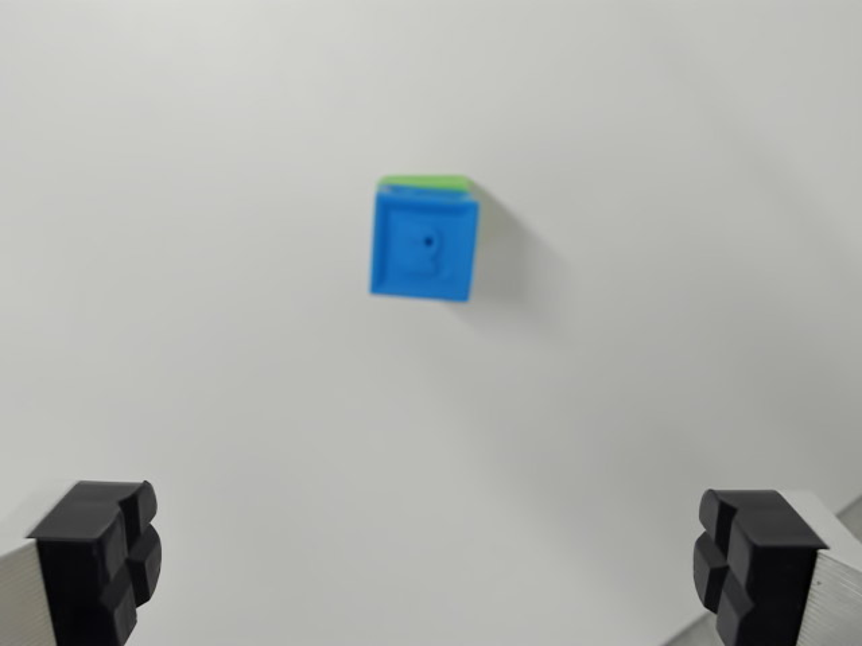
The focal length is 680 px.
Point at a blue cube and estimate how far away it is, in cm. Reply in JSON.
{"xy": [426, 225], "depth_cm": 35.4}
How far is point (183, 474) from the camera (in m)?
0.499
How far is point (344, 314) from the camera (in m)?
0.468
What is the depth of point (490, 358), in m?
0.479
